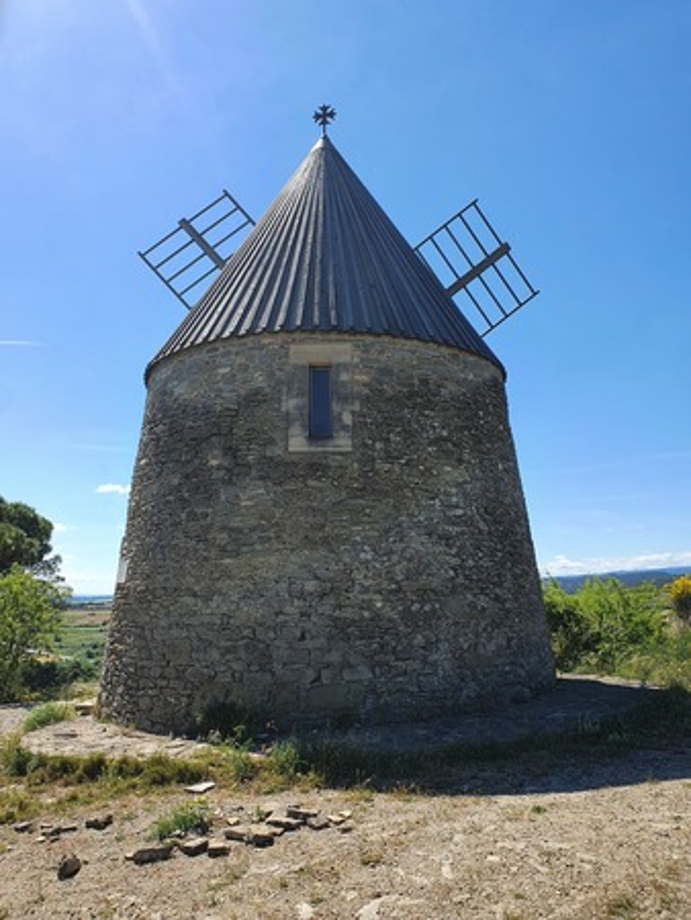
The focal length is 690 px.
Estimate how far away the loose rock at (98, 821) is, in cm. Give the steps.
Opposite edges: (84, 826), (113, 819)
Physical size ≈ 23.6 cm
Size in the image = √((113 − 84)² + (826 − 819)²) = 30 px
Distance = focal length × physical size ÷ size in the image = 690 × 23.6 ÷ 30 = 542.8 cm
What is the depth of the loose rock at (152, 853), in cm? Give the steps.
Opposite edges: (125, 859), (173, 851)
Physical size ≈ 33.9 cm
Size in the image = √((173 − 125)² + (859 − 851)²) = 49 px
Distance = focal length × physical size ÷ size in the image = 690 × 33.9 ÷ 49 = 477.4 cm
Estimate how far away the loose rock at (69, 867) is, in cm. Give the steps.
Opposite edges: (69, 854), (69, 879)
Physical size ≈ 17.3 cm
Size in the image = 879 − 854 = 25 px
Distance = focal length × physical size ÷ size in the image = 690 × 17.3 ÷ 25 = 477.5 cm
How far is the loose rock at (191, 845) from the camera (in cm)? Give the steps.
Opposite edges: (179, 849), (208, 843)
Physical size ≈ 21.5 cm
Size in the image = √((208 − 179)² + (849 − 843)²) = 30 px
Distance = focal length × physical size ÷ size in the image = 690 × 21.5 ÷ 30 = 494.5 cm
